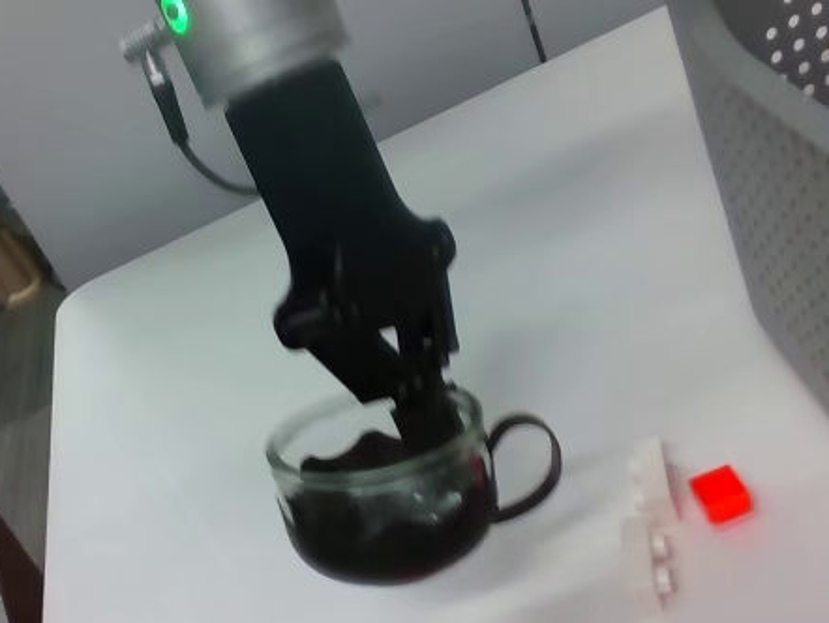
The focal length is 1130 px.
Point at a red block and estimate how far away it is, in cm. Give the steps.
Location: (721, 492)
Opposite edges: (711, 471), (734, 518)
Span in pixels = √((734 - 711)² + (518 - 471)²) = 52 px
Actual span ≈ 1.8 cm
Depth = focal length × actual span / span in pixels = 1130 × 1.8 / 52 = 39.1 cm
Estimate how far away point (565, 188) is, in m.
0.62
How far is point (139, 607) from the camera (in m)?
0.51
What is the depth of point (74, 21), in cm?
75.0
